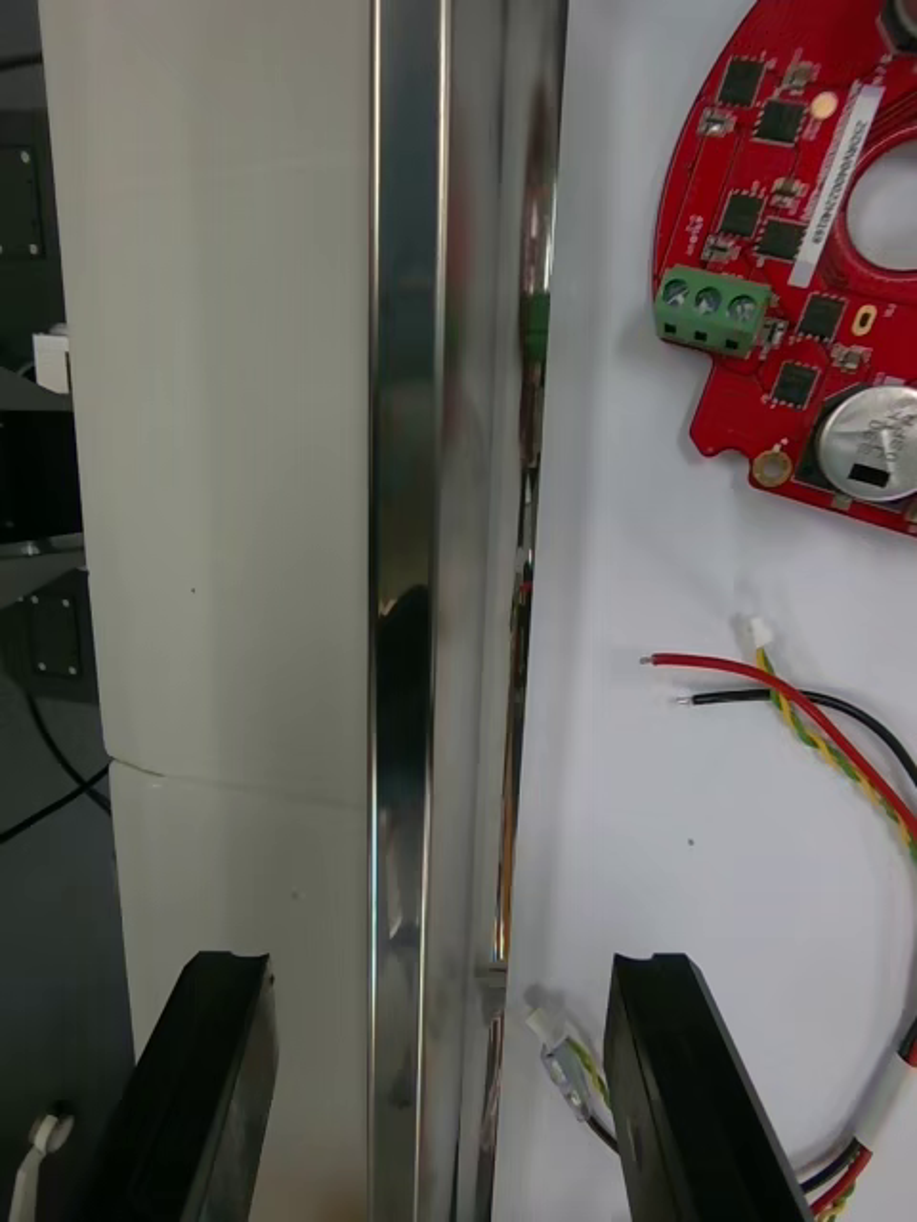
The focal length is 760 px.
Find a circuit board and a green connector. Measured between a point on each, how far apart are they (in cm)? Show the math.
Circuit board: pixel (816, 367), depth ≈ 11.8 cm
Green connector: pixel (696, 308), depth ≈ 11.2 cm
Difference in the image plane ≈ 2.2 cm
Depth difference = 11.8 − 11.2 = 0.6 cm
Distance = √(difference in the image plane² + depth difference²) = √(2.2² + 0.6²) = 2.3 cm
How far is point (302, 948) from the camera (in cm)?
18.2
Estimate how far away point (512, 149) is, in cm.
11.4
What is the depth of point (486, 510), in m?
0.125
